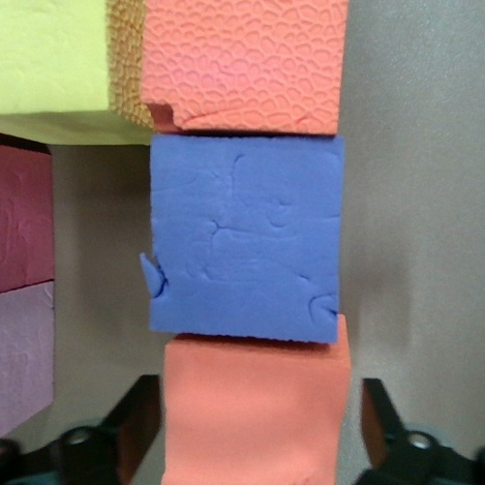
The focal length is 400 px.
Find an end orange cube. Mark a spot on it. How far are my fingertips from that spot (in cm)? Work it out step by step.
Where the fingertips would meet: at (261, 404), depth ≈ 16.4 cm
End orange cube: at (252, 414), depth ≈ 12.5 cm
Ahead = object depth - fingertip depth = 12.5 - 16.4 = -3.9 cm
Right of the fingertips ≈ 0.0 cm
Down from the fingertips ≈ -1.2 cm
Total distance = √(ahead² + right² + down²) = √((-3.9)² + 0.0² + (-1.2)²) = 4.1 cm
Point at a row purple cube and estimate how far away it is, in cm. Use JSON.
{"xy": [245, 249], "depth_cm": 12.0}
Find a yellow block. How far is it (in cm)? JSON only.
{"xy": [30, 62], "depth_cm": 12.1}
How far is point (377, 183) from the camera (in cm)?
17.1
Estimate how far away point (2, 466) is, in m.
0.096
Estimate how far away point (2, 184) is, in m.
0.158
